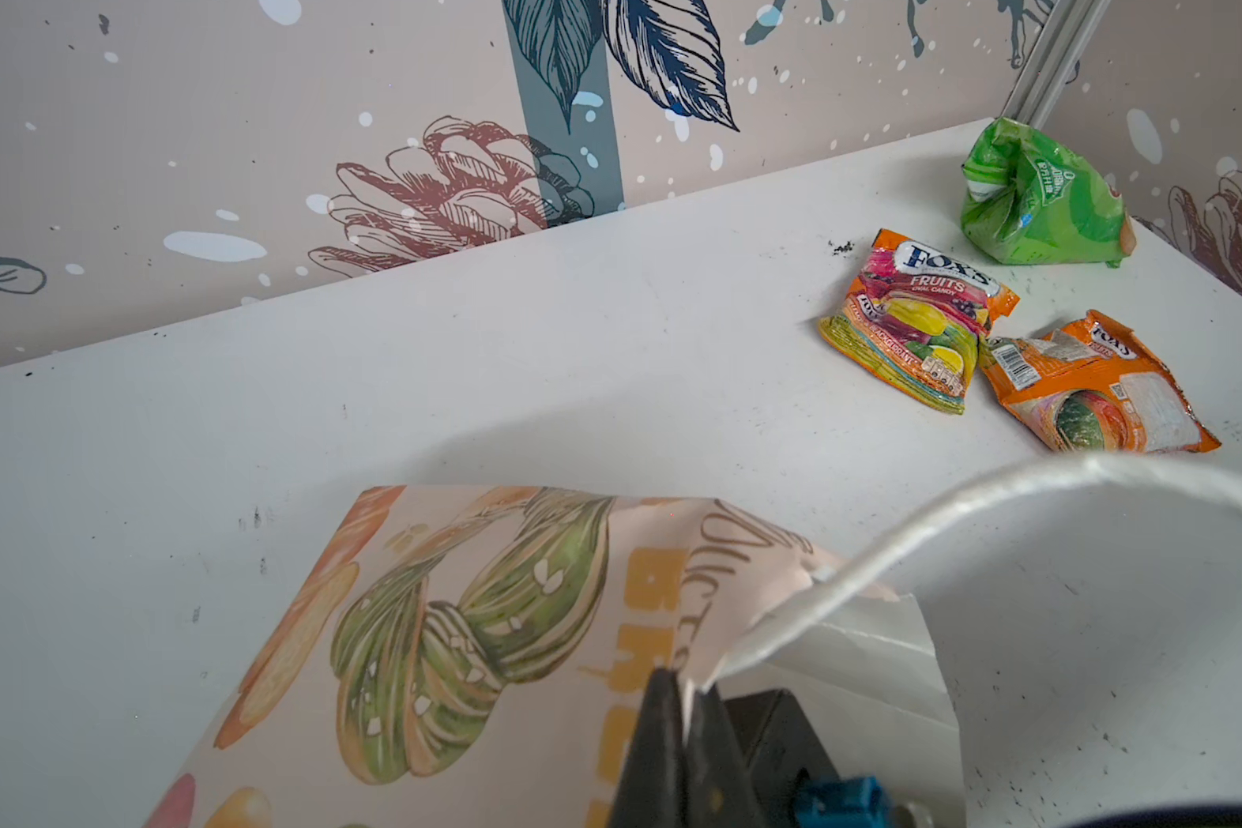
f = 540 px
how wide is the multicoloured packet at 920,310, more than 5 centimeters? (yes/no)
Yes.

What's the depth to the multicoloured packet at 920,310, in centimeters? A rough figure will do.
Looks like 45 centimeters.

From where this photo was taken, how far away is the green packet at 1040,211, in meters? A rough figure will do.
I'd estimate 0.47 meters.

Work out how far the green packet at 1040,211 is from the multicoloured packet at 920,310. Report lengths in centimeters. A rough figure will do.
approx 15 centimeters

